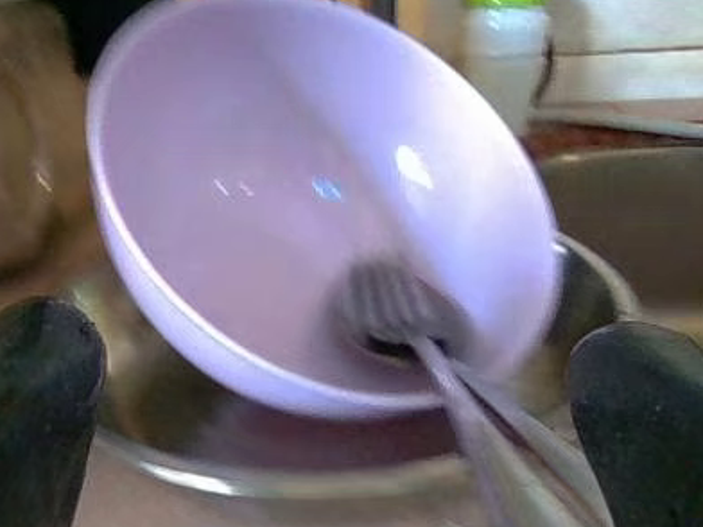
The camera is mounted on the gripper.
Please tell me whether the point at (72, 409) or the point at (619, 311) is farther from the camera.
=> point at (619, 311)
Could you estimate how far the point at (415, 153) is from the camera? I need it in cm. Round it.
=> 27
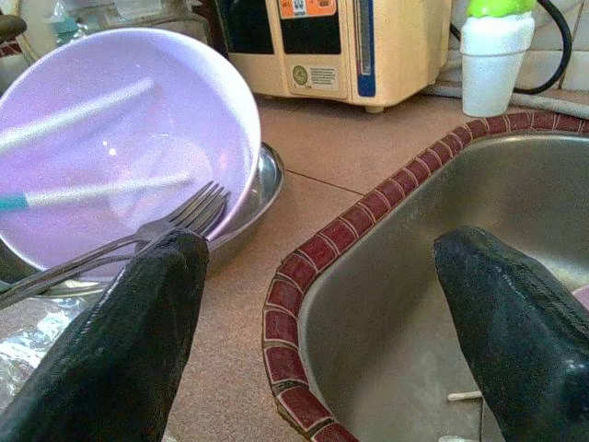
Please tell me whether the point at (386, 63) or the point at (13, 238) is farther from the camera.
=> point at (386, 63)
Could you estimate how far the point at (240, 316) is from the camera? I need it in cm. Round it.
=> 18
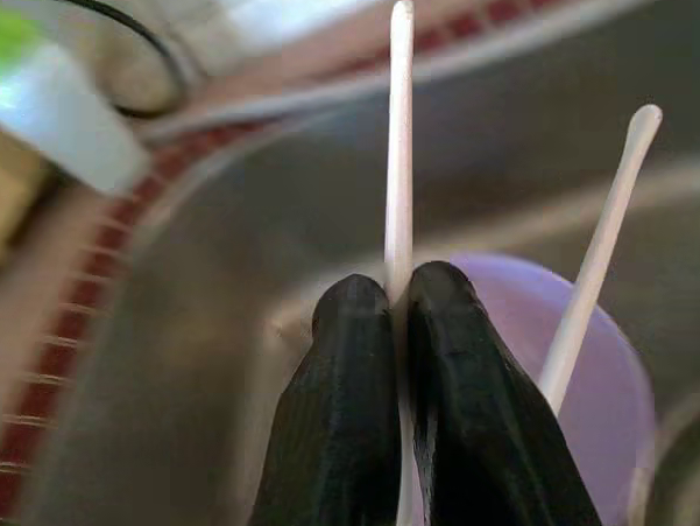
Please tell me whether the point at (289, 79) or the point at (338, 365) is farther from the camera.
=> point at (289, 79)
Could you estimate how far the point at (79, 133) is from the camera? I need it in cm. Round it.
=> 24
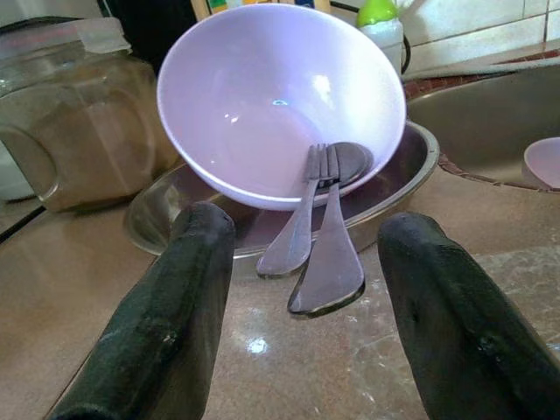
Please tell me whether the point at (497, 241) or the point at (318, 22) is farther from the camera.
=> point at (318, 22)
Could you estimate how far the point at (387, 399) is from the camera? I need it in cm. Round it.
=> 11
